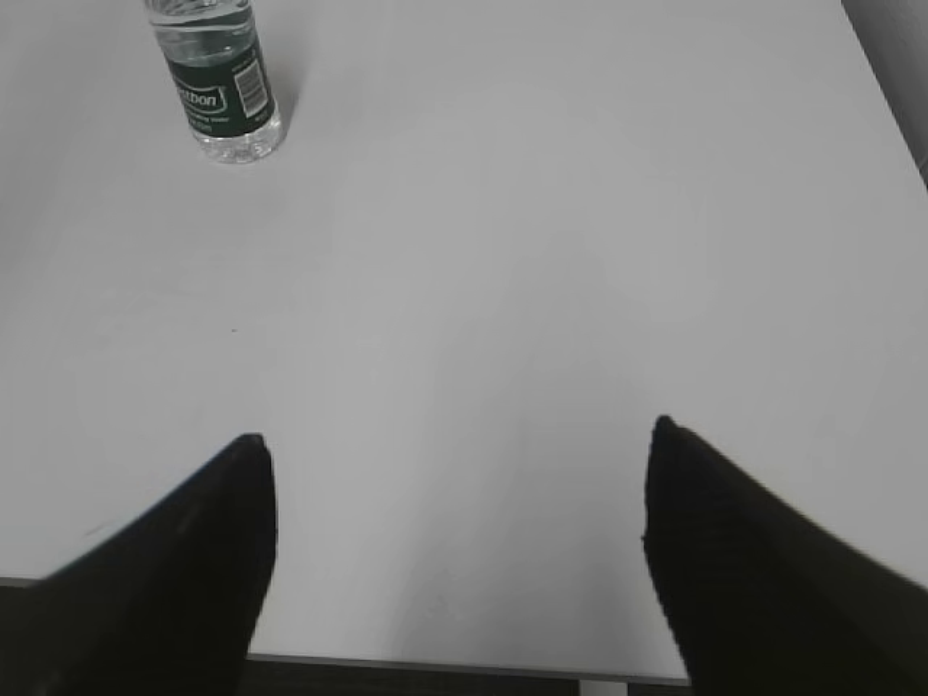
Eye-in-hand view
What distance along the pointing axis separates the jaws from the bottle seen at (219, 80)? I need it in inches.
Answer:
13.9 inches
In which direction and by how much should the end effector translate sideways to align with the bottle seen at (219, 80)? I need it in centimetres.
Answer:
13.7 centimetres to the left
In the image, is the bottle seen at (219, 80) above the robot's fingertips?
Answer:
yes
